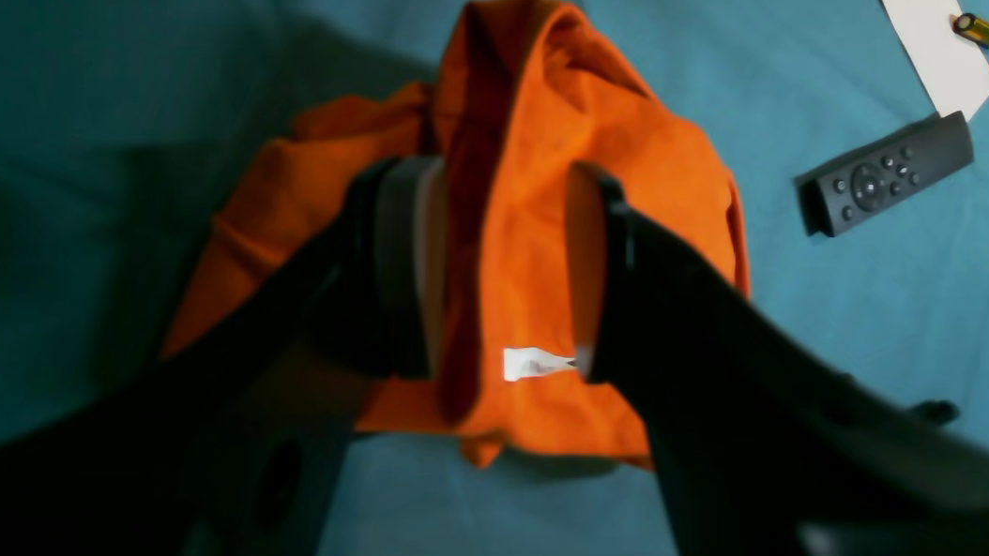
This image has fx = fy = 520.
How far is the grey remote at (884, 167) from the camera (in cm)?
33.3
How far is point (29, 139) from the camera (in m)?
0.167
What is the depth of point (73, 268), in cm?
17.1
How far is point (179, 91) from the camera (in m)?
0.184
